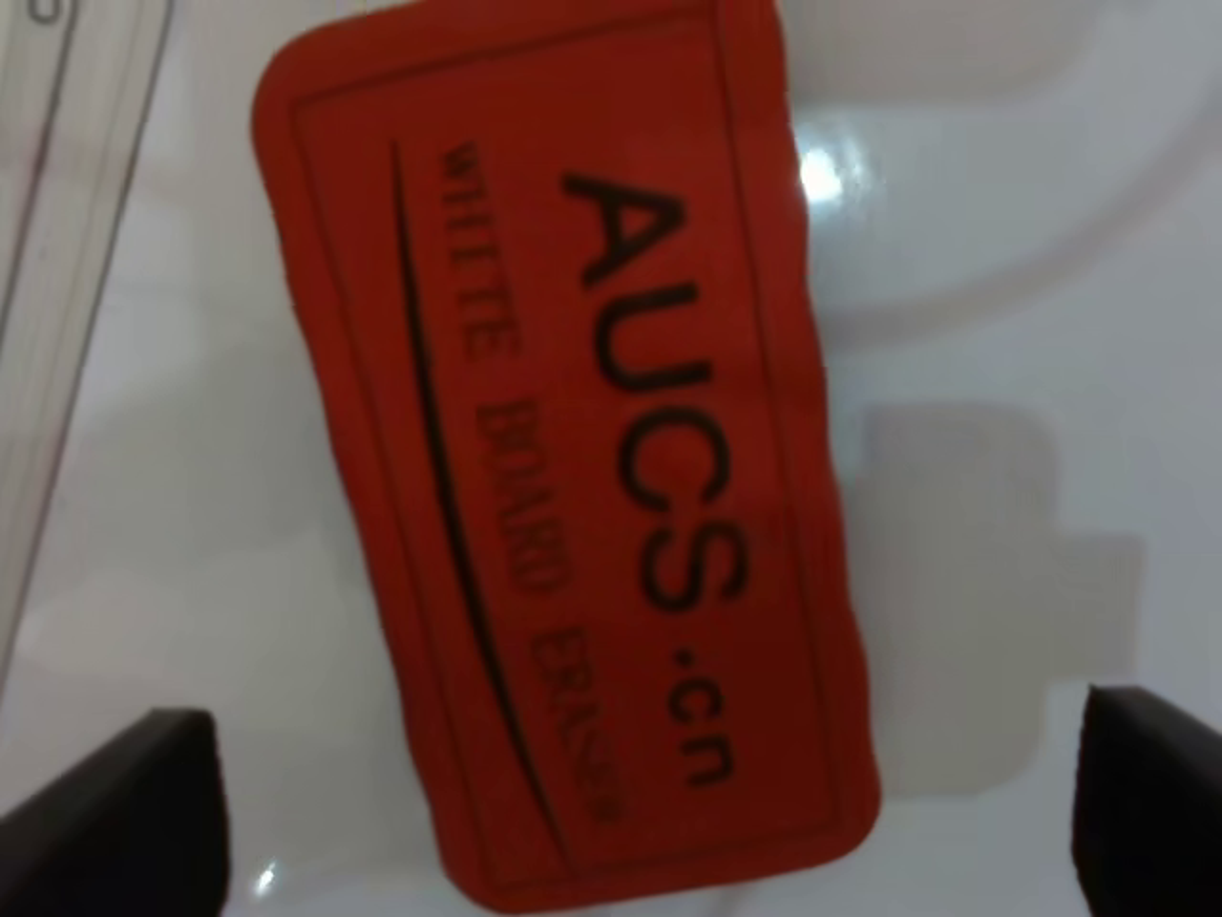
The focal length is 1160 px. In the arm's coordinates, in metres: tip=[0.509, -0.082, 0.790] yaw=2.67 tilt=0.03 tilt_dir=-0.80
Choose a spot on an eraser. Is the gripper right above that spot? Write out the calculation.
Eraser: pixel (571, 440)
Where the gripper would land: (636, 667)
Error right in the picture ≈ -0.007 m
Error up in the picture ≈ 0.027 m
Picture right, in the arm's axes = (cos(yaw), sin(yaw)) = (cos(2.67), sin(2.67)) = (-0.891, 0.454)
Picture up, in the arm's axes = (-sin(yaw), cos(yaw)) = (-0.454, -0.891)
Move = error right · picture right + error up · picture up = -0.007 · (-0.891, 0.454) + 0.027 · (-0.454, -0.891) = (-0.006, -0.027) m
New position = tip + move = (0.509, -0.082) + (-0.006, -0.027) = (0.503, -0.109) m
Length of the move = √((-0.006)² + (-0.027)²) = 0.028 m
Lined up (within 0.02 m)? 0.028 ≥ 0.02, so no
